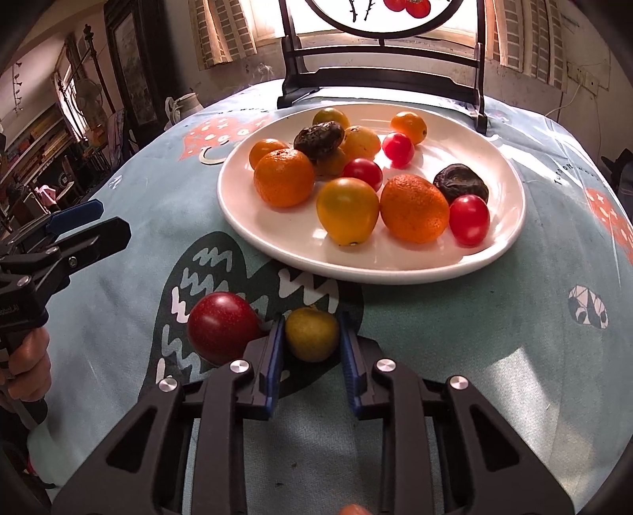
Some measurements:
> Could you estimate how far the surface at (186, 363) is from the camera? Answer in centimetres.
12.3 cm
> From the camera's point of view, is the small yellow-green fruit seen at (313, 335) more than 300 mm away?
Nope
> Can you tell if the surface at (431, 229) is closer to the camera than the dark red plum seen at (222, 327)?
Nope
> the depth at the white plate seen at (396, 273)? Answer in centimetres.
10.0 cm
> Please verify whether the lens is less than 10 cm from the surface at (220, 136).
Nope
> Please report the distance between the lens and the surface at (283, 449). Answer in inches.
3.5 in
